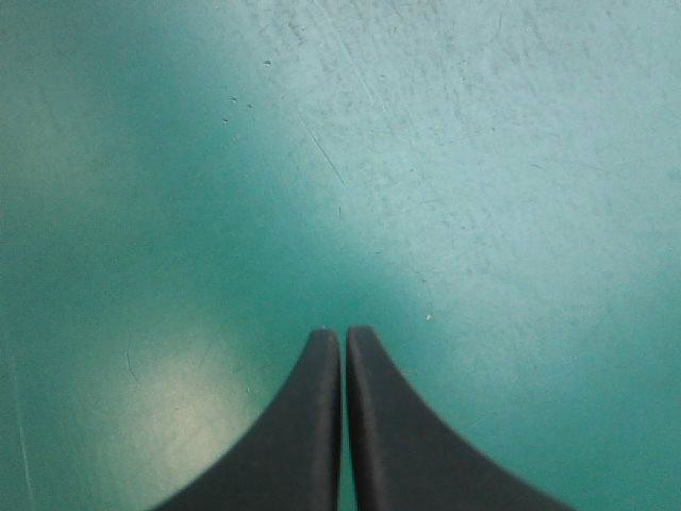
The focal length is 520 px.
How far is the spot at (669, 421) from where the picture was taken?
The camera is separated from the spot at (669, 421) by 28.2 cm.

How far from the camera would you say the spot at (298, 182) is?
The spot at (298, 182) appears at a camera distance of 31.0 cm.

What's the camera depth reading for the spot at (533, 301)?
In camera coordinates, the spot at (533, 301) has a depth of 29.3 cm.

